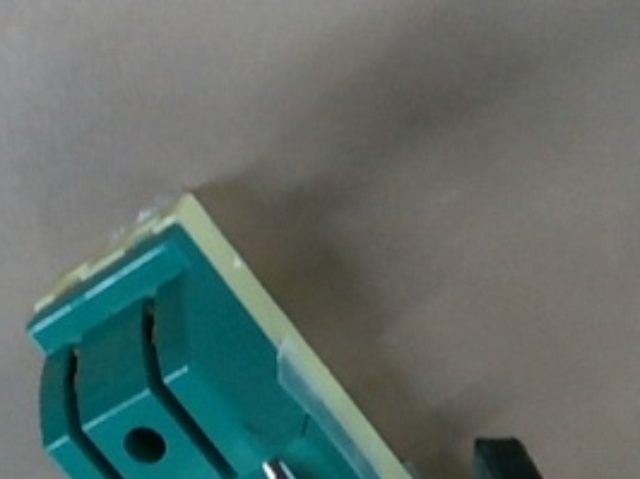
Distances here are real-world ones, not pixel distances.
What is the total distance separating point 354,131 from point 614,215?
0.201 ft

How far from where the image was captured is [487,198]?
0.704 feet

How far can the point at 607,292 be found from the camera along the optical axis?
0.222 m

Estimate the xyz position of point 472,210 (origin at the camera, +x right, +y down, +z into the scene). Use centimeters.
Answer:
(3.5, -0.7, 21.6)

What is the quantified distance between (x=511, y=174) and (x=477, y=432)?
6.8 centimetres

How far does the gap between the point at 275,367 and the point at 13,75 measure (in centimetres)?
9.0

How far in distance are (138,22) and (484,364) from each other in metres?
0.115

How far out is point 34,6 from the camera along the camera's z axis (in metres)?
0.203

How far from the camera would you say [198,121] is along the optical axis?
0.212 m

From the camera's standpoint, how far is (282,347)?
21.7 cm

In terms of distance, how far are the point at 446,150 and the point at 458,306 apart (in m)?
0.039

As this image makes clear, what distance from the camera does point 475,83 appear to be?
20.4cm

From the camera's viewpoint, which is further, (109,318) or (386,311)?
(386,311)

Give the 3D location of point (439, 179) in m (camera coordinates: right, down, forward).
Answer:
(0.027, -0.014, 0.214)

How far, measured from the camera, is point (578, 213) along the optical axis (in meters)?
0.215

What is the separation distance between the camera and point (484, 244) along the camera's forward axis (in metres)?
0.219

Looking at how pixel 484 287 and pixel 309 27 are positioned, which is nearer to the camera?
pixel 309 27

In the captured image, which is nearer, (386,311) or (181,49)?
(181,49)

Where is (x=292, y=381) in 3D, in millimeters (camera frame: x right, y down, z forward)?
(-6, 31, 212)

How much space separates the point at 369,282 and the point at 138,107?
6.8cm

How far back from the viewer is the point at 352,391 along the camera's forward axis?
23.8cm
